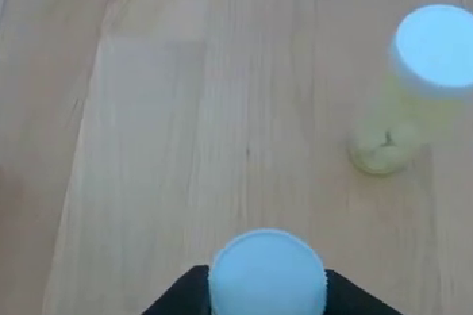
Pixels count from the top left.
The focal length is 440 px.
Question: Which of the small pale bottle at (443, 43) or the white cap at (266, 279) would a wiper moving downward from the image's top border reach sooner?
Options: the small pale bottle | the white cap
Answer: the small pale bottle

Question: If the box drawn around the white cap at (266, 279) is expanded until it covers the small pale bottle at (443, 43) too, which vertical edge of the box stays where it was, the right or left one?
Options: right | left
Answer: left

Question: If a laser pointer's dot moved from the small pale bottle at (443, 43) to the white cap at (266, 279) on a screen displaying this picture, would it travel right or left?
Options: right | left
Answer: left

